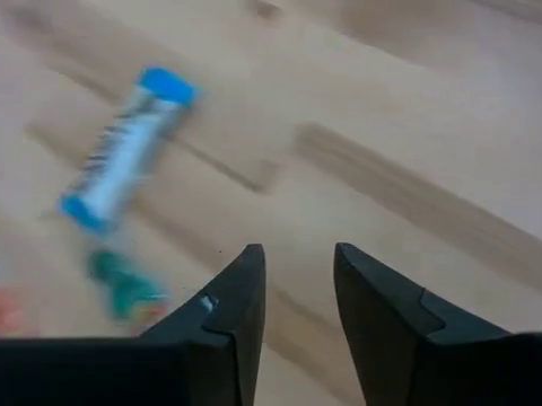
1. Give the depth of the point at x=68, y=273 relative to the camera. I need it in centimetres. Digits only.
20.2
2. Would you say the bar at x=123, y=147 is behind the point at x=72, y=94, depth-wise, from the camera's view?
No
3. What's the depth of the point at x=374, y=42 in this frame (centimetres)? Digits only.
17.1
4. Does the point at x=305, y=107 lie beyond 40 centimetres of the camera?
No
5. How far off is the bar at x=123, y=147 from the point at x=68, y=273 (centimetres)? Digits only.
7.7
